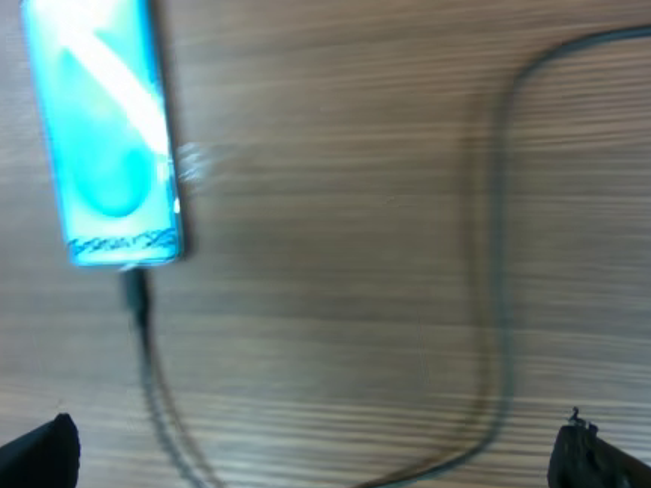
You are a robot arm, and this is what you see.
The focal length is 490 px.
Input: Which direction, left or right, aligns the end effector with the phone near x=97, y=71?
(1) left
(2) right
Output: 1
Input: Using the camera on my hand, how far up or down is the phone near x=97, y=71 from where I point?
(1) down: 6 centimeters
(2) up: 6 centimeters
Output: 2
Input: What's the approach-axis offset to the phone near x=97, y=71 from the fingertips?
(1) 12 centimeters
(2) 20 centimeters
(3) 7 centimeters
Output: 2
